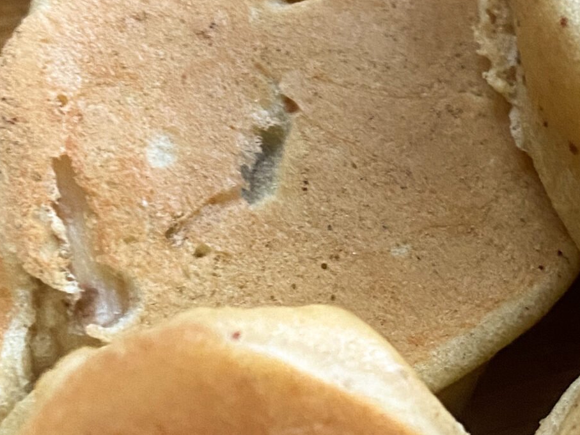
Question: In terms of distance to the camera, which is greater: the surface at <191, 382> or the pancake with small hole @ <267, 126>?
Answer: The pancake with small hole @ <267, 126>

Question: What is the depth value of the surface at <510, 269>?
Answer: 0.126 meters

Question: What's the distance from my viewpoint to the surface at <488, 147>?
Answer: 0.129 meters

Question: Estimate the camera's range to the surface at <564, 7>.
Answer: 0.117 meters

